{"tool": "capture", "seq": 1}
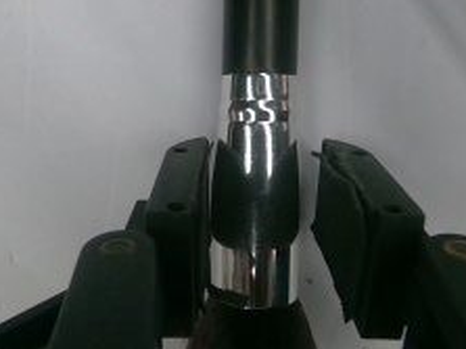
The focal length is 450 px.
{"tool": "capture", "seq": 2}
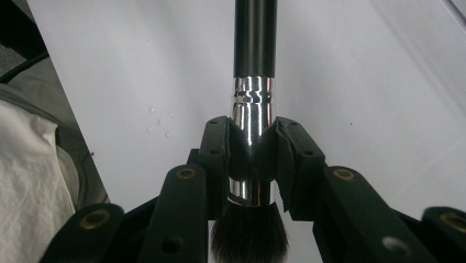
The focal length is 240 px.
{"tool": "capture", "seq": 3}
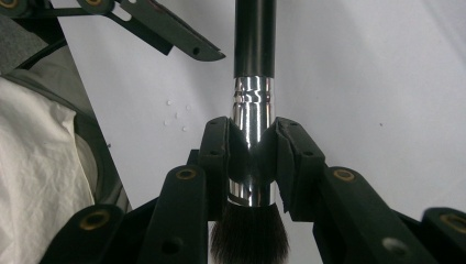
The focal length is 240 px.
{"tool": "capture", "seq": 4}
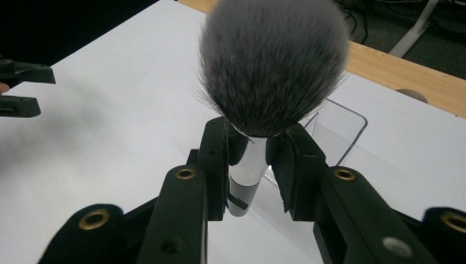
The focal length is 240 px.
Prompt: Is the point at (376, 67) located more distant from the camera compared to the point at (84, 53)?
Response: No.

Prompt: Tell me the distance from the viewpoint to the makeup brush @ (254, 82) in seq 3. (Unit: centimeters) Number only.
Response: 8.2

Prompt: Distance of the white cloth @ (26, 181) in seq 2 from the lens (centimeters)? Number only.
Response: 23.1

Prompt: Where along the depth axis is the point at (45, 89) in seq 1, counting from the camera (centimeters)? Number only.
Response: 11.0

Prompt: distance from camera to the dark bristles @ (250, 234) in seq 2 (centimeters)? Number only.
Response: 8.3

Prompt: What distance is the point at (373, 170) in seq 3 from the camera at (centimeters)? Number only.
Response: 14.8

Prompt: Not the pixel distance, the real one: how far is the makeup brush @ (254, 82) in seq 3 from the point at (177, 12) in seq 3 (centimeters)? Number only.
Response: 12.6

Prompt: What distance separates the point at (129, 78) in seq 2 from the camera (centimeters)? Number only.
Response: 17.9

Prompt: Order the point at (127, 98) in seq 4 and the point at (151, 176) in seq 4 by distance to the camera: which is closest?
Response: point at (151, 176) in seq 4

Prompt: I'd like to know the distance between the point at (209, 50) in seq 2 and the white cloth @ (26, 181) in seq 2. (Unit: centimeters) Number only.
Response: 22.0

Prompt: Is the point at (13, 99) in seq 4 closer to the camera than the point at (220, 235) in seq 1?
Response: No.

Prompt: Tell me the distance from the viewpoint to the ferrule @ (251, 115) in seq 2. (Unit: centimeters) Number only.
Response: 8.2

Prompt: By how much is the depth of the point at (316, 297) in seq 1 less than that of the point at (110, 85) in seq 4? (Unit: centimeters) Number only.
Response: 29.5

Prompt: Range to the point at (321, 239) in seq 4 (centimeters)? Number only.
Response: 7.3

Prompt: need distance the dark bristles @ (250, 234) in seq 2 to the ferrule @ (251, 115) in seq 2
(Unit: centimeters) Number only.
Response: 4.2

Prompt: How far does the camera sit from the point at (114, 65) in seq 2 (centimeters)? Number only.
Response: 18.1

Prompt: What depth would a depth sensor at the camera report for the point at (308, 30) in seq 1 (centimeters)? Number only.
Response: 10.7

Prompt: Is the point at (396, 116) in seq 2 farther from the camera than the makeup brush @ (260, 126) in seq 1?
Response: Yes.

